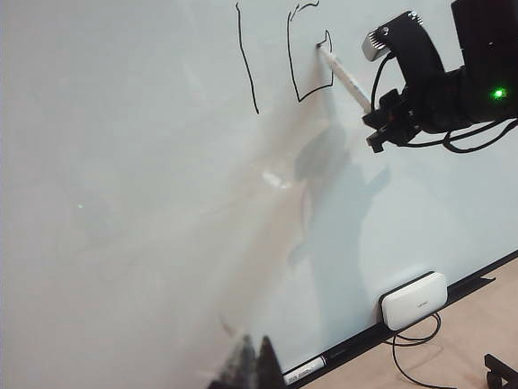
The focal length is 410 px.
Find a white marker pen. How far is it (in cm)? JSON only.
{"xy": [318, 362], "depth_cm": 63.8}
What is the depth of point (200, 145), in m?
0.499
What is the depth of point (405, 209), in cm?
66.7
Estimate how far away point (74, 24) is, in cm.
41.6
